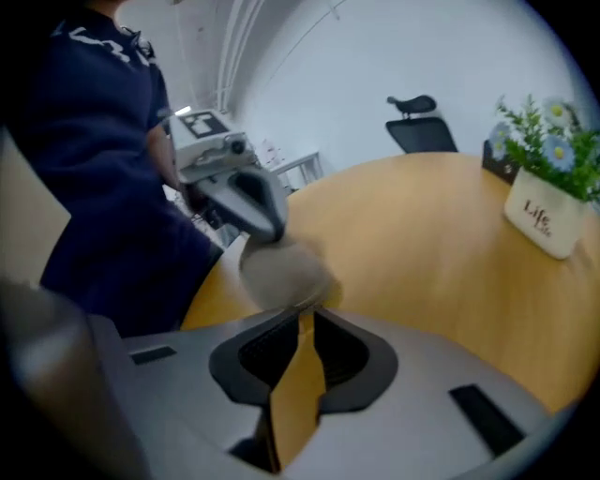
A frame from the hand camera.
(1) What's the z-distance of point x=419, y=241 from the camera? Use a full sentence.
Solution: Looking through the camera, point x=419, y=241 is about 14.3 centimetres away.
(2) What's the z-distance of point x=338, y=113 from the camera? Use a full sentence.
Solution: Looking through the camera, point x=338, y=113 is about 126.9 centimetres away.
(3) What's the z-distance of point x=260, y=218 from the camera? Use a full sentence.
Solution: Looking through the camera, point x=260, y=218 is about 12.7 centimetres away.
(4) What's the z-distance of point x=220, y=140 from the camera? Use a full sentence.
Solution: Looking through the camera, point x=220, y=140 is about 13.3 centimetres away.
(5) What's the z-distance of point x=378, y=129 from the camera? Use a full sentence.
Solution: Looking through the camera, point x=378, y=129 is about 109.0 centimetres away.
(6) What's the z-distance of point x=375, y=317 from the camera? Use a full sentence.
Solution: Looking through the camera, point x=375, y=317 is about 10.3 centimetres away.
